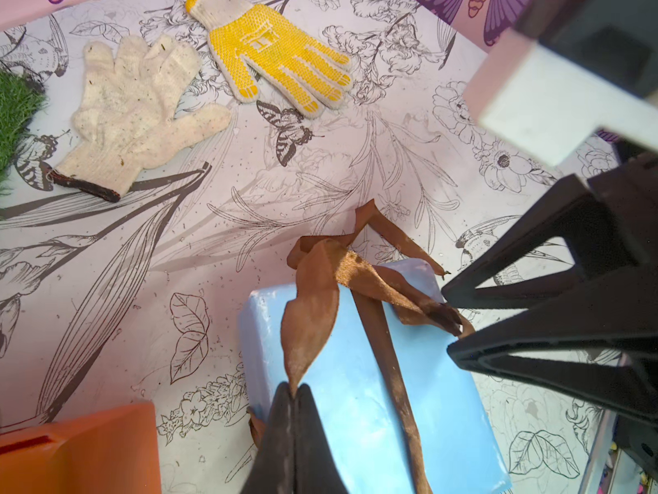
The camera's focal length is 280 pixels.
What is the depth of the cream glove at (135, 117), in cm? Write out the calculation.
Actual size ≈ 13.8 cm
Edge pixels: (81, 103), (208, 137)
Size in the image = √((208 − 81)² + (137 − 103)²) = 131 px
Distance = focal length × actual size ÷ size in the image = 280 × 13.8 ÷ 131 = 29.5 cm
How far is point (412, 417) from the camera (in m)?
0.153
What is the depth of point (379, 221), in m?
0.297
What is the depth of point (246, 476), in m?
0.202
